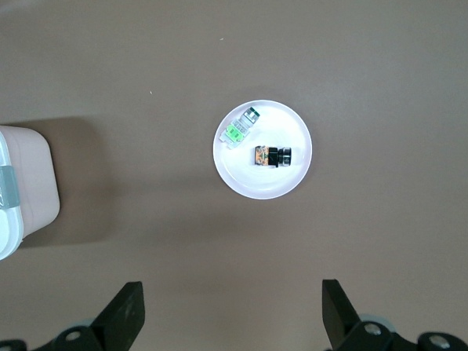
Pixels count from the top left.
Relative to the jaws, the side-to-side position of the plate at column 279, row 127 is 65 millimetres right.
Aligning the fingers with the plate, as seen in the wrist camera, takes a vertical move of 102 millimetres up.
In this image, the depth of the plate is roughly 573 millimetres.
